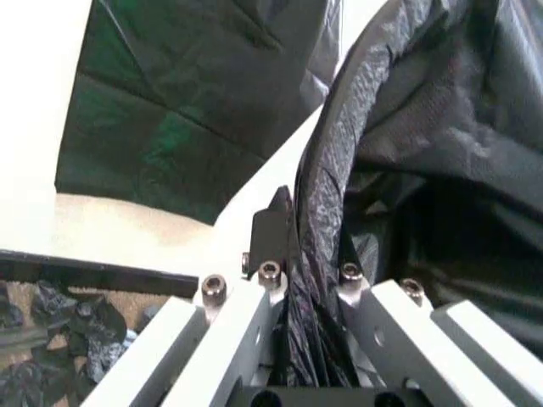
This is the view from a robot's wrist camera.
Estimate depth: the surface at (237,121).
About 0.377 meters.
Give me the range from the camera to the surface at (73,58).
It's about 0.287 meters away.
What's the depth of the surface at (217,122) in this frame?
0.365 meters.
How distant is the surface at (217,122) from the surface at (237,121)?
Approximately 0.027 meters.
